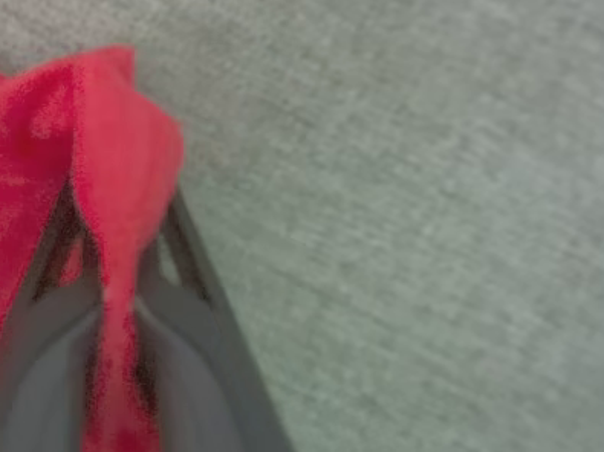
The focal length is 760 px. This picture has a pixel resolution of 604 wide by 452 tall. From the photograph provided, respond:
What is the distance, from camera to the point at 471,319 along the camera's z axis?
116mm

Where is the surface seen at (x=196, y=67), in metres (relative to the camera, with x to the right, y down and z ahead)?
(-0.014, -0.021, 0.097)

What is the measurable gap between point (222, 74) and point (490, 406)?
0.203 ft

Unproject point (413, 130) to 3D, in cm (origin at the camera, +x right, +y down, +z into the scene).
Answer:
(1.5, -1.3, 10.8)

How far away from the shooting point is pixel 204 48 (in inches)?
3.82

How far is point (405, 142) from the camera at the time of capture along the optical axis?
10.8cm

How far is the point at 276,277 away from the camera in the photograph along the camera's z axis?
0.347 feet

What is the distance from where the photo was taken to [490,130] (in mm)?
112

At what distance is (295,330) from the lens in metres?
0.108

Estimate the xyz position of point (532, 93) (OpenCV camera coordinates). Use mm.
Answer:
(31, -19, 113)

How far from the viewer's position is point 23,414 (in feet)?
0.210

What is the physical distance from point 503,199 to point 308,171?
0.028 meters

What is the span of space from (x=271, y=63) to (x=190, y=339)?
4.3 cm

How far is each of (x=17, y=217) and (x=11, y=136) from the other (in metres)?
0.011

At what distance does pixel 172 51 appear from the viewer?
9.6 centimetres

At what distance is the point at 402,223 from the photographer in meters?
0.110
